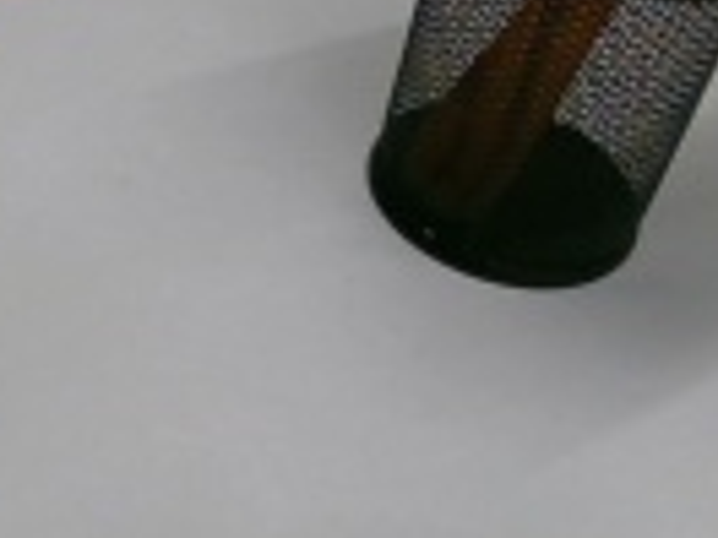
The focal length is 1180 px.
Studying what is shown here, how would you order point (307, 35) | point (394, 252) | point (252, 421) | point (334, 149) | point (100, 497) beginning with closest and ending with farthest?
point (100, 497)
point (252, 421)
point (394, 252)
point (334, 149)
point (307, 35)

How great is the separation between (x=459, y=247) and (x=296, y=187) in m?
0.052

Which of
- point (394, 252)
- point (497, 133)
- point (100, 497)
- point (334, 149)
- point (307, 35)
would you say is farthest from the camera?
point (307, 35)

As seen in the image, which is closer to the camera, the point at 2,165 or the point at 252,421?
the point at 252,421

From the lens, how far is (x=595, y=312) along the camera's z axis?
334mm

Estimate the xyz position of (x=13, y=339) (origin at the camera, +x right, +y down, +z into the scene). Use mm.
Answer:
(-84, 17, 282)

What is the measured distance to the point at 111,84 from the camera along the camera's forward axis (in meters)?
0.368

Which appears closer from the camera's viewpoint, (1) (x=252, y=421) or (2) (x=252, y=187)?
(1) (x=252, y=421)

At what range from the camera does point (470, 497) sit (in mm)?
275

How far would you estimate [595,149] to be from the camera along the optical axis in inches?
12.07

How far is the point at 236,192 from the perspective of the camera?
340 millimetres

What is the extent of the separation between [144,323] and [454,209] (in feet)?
0.300

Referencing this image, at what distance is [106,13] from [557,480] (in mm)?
222

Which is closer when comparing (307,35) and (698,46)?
(698,46)

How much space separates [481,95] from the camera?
0.304 m

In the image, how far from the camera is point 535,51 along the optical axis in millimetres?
289

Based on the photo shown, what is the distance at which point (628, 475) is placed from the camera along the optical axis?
291 mm

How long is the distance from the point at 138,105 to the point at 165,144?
0.020 m

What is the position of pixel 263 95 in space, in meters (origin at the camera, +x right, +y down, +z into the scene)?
(-0.031, -0.056, 0.380)

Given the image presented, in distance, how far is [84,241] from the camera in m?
0.313

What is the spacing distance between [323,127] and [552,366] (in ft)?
0.363

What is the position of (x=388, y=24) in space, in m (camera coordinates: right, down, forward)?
(0.010, -0.088, 0.427)

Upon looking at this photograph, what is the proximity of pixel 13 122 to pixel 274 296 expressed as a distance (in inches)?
3.95
